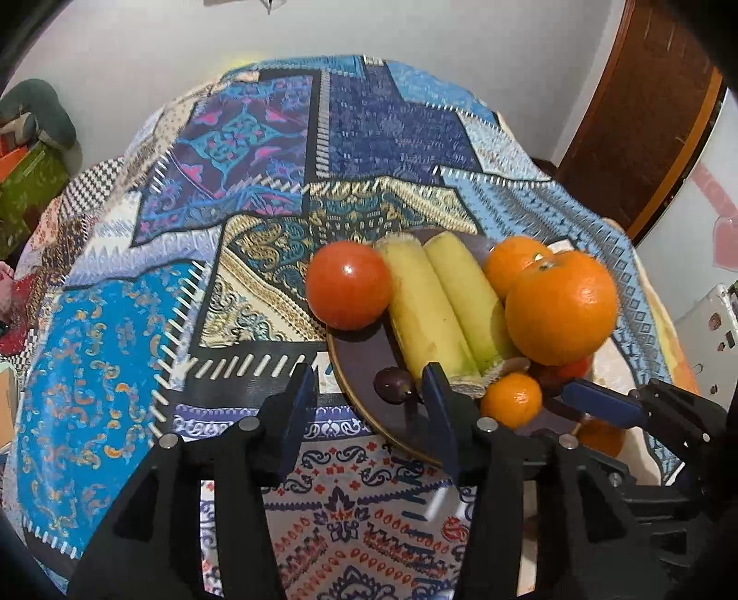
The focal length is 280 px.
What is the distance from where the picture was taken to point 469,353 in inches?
5.46

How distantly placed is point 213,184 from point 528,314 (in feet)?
0.967

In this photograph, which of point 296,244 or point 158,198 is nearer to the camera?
point 296,244

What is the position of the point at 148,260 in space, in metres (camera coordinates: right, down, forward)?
(-0.197, -0.033, 0.194)

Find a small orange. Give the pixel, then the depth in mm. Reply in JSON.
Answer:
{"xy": [511, 401], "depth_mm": 121}

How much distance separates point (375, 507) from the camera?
108 millimetres

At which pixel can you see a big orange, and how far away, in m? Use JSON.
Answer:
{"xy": [561, 306], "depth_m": 0.100}

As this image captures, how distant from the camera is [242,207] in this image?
218 millimetres

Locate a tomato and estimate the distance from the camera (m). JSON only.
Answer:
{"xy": [348, 285], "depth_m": 0.138}

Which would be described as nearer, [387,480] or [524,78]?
[387,480]

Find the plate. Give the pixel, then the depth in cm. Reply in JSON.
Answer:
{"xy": [354, 361], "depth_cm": 14.8}

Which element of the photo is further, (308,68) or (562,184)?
(562,184)

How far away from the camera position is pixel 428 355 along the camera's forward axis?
0.135 metres

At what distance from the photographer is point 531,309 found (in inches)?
4.39

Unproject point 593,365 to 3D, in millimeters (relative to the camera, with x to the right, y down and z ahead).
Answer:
(161, 49, 153)

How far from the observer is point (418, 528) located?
0.102 metres

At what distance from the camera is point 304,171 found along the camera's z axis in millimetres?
260

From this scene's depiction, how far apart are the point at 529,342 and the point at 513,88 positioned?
68.94 inches

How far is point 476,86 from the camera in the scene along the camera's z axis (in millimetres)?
1113

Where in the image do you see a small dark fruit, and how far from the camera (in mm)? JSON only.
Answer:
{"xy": [391, 385], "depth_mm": 135}

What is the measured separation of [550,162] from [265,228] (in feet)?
7.631

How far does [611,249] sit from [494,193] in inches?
5.99
